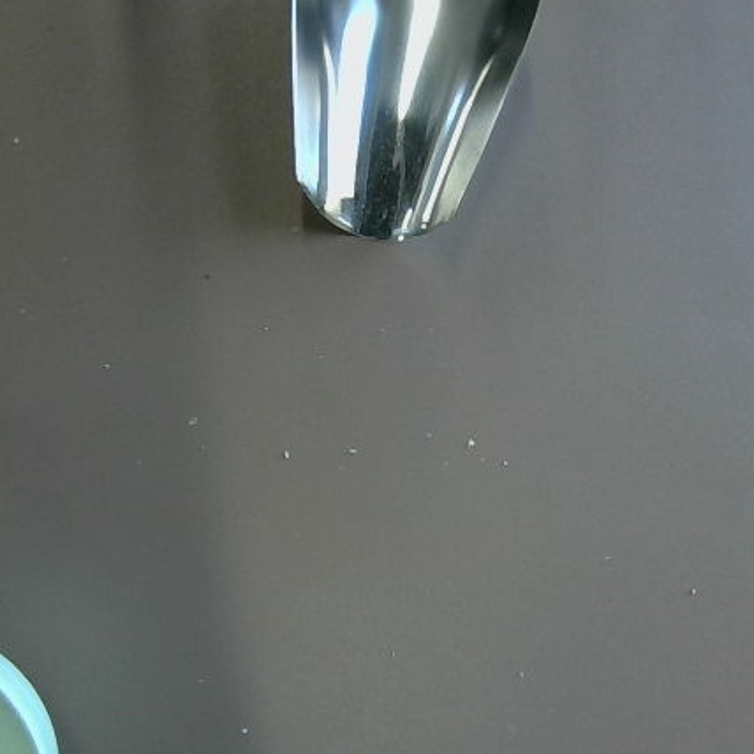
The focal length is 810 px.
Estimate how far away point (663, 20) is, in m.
0.359
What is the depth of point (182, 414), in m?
0.351
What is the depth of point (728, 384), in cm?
36.6
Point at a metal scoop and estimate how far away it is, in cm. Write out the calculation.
Location: (400, 73)
Opposite edges: (295, 116), (495, 116)
Span in pixels = 495 - 295 = 200 px
Actual span ≈ 8.1 cm
Distance = focal length · actual span / span in pixels = 810 · 8.1 / 200 = 32.8 cm
